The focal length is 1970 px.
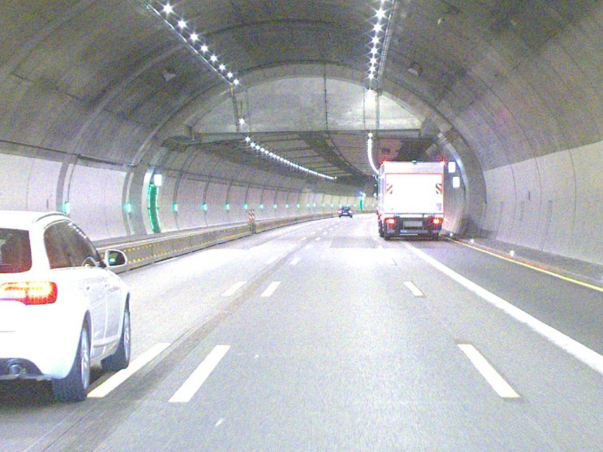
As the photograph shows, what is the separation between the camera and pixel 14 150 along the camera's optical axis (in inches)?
2280

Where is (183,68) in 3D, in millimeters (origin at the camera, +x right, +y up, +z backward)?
(-4506, 6024, -75885)

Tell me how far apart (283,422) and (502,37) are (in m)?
41.6

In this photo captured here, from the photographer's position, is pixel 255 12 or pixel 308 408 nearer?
pixel 308 408

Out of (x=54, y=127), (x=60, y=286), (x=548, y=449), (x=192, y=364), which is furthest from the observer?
(x=54, y=127)

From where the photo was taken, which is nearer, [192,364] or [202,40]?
[192,364]

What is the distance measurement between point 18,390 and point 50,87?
146 ft

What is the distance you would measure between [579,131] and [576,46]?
9909 millimetres

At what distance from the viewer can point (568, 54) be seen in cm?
4740

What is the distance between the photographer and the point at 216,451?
1207 cm

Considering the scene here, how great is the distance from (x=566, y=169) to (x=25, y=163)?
16.7m

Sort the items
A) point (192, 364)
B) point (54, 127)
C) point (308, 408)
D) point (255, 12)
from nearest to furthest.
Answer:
1. point (308, 408)
2. point (192, 364)
3. point (54, 127)
4. point (255, 12)

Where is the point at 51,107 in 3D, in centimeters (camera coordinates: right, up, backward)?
(-762, 358, -6032)

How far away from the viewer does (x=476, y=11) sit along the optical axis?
52689 millimetres

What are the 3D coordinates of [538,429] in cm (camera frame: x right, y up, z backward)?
(160, -136, -1323)

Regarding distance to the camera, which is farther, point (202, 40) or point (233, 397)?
point (202, 40)

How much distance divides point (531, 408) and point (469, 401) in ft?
2.35

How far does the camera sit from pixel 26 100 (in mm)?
55521

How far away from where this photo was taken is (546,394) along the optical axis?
15826mm

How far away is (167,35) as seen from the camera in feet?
214

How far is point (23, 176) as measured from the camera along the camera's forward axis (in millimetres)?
60573

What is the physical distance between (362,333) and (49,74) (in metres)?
33.8

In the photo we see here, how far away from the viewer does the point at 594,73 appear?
151 feet
